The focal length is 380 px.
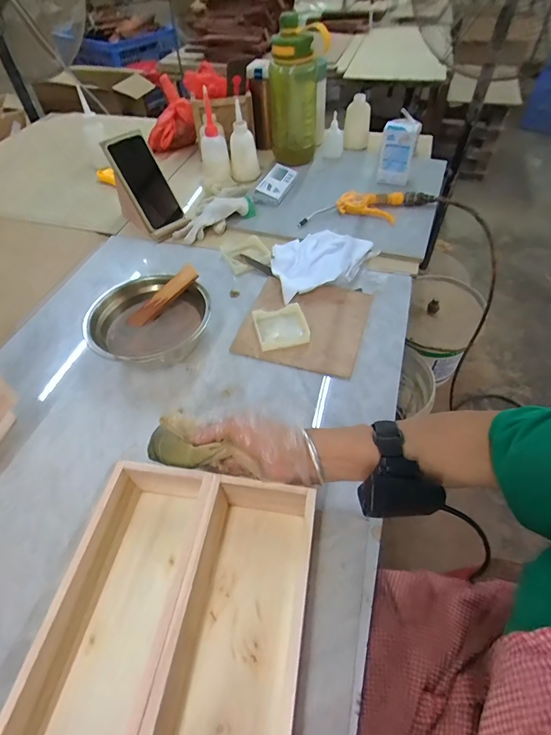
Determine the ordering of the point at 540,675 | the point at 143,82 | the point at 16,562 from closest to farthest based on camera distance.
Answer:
1. the point at 540,675
2. the point at 16,562
3. the point at 143,82

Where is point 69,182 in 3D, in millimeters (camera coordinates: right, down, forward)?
(-507, -457, 944)

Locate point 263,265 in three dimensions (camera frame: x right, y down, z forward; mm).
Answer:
(-23, -187, 699)

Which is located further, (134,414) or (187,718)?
(134,414)

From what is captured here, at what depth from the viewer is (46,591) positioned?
0.373 m

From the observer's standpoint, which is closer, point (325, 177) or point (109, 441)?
point (109, 441)

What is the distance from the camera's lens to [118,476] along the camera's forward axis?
379 mm

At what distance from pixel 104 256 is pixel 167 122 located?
1.701 feet

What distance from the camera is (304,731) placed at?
298 mm

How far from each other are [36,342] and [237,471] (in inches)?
17.42

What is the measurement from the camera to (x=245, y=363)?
557 millimetres

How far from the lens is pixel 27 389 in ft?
1.796

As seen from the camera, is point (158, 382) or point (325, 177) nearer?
point (158, 382)

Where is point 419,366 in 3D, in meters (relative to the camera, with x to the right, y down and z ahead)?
(0.441, -0.004, 1.171)

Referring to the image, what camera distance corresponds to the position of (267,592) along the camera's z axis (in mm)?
360

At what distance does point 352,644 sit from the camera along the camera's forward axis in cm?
33.7

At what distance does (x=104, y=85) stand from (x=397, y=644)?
9.356 feet

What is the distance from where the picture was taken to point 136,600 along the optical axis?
36.2cm

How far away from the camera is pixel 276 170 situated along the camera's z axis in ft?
2.881

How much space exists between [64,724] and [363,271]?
0.665 m

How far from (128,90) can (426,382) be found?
2296 millimetres

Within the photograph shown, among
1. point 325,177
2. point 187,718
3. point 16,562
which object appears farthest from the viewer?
point 325,177

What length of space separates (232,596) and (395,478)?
190 millimetres
